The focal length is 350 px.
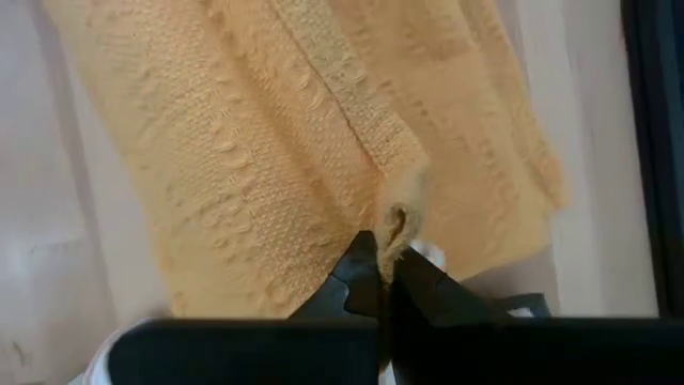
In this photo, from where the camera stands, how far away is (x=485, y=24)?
0.16 meters

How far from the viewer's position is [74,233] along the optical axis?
0.20 m

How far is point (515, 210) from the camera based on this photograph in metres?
0.17

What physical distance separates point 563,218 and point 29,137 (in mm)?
295

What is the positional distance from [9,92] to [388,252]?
23.1 centimetres

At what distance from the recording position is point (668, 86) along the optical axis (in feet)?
0.55

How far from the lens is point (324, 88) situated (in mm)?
149

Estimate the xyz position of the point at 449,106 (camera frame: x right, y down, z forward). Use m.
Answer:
(0.051, -0.041, 0.164)

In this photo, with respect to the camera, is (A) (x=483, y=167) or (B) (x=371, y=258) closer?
(B) (x=371, y=258)

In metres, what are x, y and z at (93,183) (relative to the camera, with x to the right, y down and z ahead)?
(-0.142, -0.006, 0.193)

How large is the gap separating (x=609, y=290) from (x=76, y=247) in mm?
295

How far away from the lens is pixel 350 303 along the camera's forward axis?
6.2 centimetres

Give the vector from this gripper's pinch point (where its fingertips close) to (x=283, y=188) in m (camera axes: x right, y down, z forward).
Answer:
(-0.037, -0.021, 0.048)

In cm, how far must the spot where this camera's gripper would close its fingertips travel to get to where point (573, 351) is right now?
7.6

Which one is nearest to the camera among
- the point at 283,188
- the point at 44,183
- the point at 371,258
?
the point at 371,258

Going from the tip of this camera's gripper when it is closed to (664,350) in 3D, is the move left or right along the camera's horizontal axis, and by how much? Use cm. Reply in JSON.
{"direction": "right", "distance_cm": 2.1}

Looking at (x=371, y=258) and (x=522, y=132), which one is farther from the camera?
(x=522, y=132)

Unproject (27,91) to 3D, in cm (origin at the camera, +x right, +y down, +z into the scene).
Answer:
(-17.4, -5.6, 18.8)

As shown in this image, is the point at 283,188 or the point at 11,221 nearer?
the point at 283,188

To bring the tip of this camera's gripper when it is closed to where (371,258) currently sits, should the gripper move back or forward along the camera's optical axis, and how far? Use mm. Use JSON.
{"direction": "back", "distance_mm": 27}

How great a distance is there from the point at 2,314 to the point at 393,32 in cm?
27.1

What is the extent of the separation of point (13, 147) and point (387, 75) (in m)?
0.21

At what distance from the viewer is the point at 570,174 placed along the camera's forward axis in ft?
0.58

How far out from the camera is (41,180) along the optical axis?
193mm

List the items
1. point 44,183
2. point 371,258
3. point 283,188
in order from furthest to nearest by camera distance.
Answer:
1. point 44,183
2. point 283,188
3. point 371,258

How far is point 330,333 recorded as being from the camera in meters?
0.03
